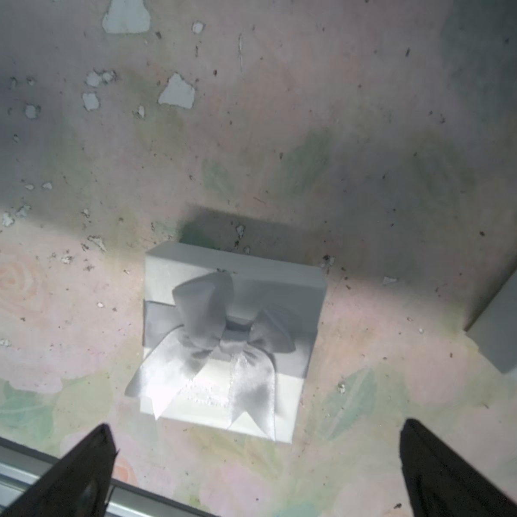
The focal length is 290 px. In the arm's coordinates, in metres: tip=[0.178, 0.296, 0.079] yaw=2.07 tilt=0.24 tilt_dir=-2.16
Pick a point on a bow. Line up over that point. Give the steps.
Bow: at (250, 341)
Where the gripper would land: (259, 383)
Error right in the picture ≈ -0.003 m
Error up in the picture ≈ 0.018 m
Picture right, in the arm's axes = (cos(yaw), sin(yaw)) = (cos(2.07), sin(2.07)) = (-0.479, 0.878)
Picture up, in the arm's axes = (-sin(yaw), cos(yaw)) = (-0.878, -0.479)
Move = error right * picture right + error up * picture up = -0.003 * (-0.479, 0.878) + 0.018 * (-0.878, -0.479) = (-0.014, -0.011) m
Target = tip + move = (0.178, 0.296) + (-0.014, -0.011) = (0.164, 0.285) m
Length of the move = sqrt((-0.014)^2 + (-0.011)^2) = 0.018 m
Lined up to begin with (within 0.02 m)? 0.018 < 0.02, so yes
